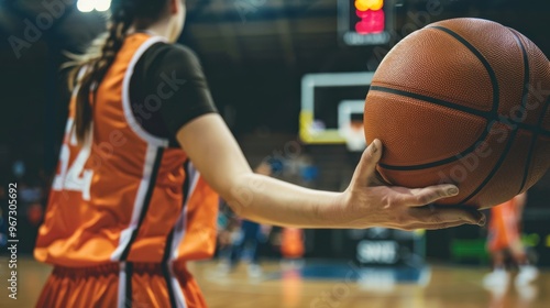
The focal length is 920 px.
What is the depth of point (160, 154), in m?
1.929
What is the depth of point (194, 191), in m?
2.016
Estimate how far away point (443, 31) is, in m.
1.996
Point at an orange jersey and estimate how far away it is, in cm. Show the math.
Pixel: (124, 187)
Edge pixels: (124, 42), (131, 260)
Size in pixels = √((131 − 124)² + (260 − 42)²) = 218 px
Actual size ≈ 46.2 cm
Distance from the camera = focal length × actual size / size in pixels = 920 × 46.2 / 218 = 195.0 cm
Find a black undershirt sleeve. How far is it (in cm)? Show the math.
Pixel: (168, 90)
Edge pixels: (169, 44), (171, 145)
Size in pixels = √((171 − 169)² + (145 − 44)²) = 101 px
Actual size ≈ 20.7 cm
Distance from the camera = focal length × actual size / size in pixels = 920 × 20.7 / 101 = 188.6 cm
